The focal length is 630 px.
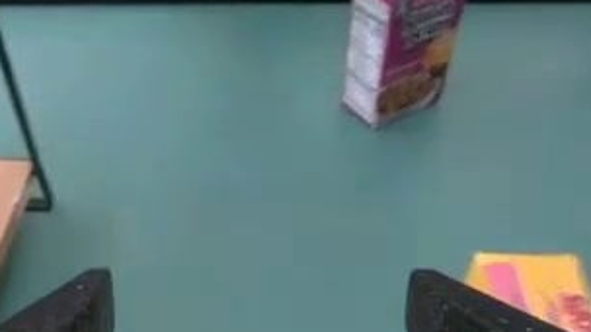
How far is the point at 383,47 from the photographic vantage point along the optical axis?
1.540 ft

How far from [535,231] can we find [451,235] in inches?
2.23

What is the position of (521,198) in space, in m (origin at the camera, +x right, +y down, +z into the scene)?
(0.158, 0.023, 0.475)

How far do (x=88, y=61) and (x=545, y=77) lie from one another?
0.400m

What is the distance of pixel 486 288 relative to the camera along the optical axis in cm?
27.5

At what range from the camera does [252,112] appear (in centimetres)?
52.6

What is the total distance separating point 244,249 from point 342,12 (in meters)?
0.301

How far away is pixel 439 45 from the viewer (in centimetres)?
50.2

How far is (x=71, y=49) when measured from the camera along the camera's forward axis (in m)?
0.574

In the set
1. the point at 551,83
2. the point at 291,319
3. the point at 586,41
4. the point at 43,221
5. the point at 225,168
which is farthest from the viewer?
the point at 586,41

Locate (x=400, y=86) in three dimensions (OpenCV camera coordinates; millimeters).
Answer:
(78, -60, 504)

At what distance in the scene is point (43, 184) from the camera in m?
0.434

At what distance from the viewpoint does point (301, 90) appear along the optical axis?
1.795ft

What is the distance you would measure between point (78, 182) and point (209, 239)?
11.5 centimetres

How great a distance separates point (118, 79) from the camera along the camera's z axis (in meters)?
0.547

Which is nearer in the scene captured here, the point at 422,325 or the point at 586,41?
the point at 422,325

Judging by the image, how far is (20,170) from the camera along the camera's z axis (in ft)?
1.331

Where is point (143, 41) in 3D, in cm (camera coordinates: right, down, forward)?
(-14.5, -11.7, 58.8)

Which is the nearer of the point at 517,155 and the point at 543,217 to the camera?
the point at 543,217

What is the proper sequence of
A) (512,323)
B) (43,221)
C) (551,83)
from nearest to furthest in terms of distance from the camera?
(512,323) < (43,221) < (551,83)

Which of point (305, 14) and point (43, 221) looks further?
point (305, 14)

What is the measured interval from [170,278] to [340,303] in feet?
0.361

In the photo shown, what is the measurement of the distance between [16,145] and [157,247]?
0.159 meters
